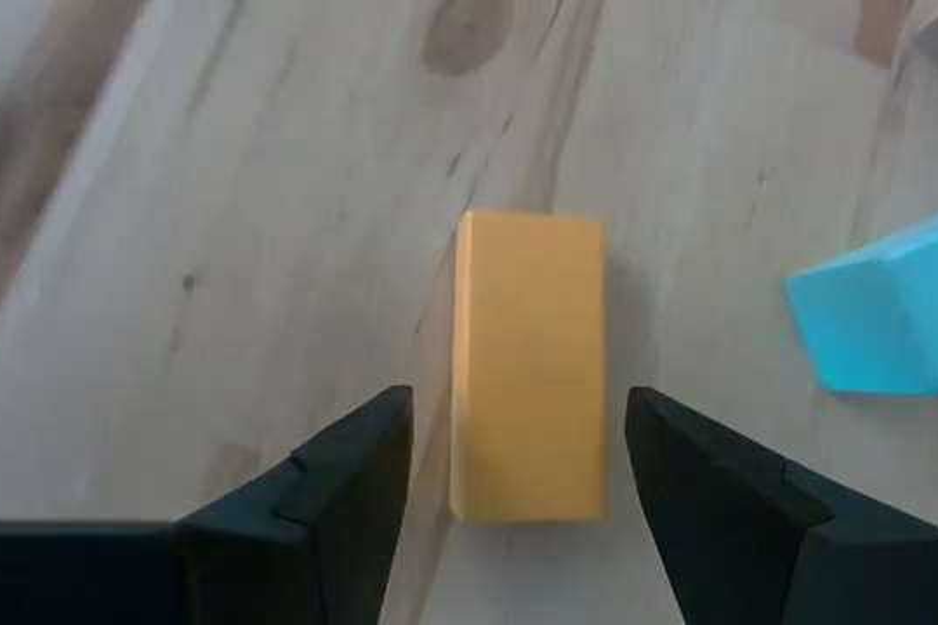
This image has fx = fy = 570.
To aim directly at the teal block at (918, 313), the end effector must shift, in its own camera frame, up.
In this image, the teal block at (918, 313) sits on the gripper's right.
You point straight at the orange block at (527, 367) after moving 0.1 centimetres left and 0.9 centimetres up.
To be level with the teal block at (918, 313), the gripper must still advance 0.8 centimetres.
